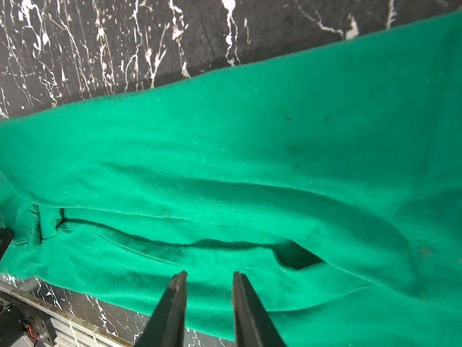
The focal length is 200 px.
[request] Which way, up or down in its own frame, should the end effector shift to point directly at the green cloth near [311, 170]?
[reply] Up
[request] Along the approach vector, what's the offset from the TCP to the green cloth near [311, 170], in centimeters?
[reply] 5.2cm
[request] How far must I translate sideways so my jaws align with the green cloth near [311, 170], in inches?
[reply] Right by 2.5in
